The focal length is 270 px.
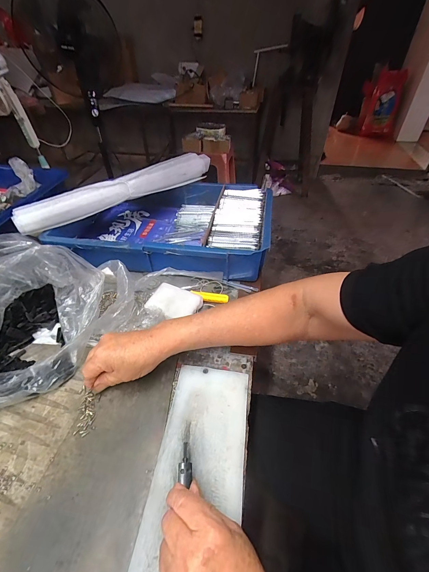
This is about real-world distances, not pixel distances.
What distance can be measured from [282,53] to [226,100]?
358 mm

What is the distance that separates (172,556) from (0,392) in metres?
0.26

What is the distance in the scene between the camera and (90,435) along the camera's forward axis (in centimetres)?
31.9

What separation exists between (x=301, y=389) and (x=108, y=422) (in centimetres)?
83.6

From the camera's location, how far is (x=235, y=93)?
1.63 metres

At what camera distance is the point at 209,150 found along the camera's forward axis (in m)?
1.55

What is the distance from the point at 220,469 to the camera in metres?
0.28

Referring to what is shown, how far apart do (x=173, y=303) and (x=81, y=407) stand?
191 mm

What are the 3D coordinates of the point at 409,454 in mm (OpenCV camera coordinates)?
(164, 141, 226)

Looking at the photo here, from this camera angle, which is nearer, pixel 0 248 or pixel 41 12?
pixel 0 248

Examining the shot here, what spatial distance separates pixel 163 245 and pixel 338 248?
1.36 m

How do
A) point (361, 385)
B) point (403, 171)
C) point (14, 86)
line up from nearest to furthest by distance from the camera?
point (361, 385) < point (14, 86) < point (403, 171)

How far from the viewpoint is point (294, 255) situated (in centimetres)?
155.2

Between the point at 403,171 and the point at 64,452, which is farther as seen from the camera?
the point at 403,171

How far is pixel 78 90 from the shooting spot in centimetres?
142.9

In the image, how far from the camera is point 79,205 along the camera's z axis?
1.697 feet

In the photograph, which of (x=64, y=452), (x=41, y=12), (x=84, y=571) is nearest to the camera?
(x=84, y=571)

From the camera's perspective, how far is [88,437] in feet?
1.04

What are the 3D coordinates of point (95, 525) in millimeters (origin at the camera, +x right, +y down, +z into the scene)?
(-115, 231, 260)

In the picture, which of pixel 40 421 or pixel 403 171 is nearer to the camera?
pixel 40 421

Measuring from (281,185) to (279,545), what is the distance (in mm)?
1953

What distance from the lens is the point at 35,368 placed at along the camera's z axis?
1.186ft

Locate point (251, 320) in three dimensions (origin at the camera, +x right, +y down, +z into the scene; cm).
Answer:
(4.6, 4.3, 33.2)
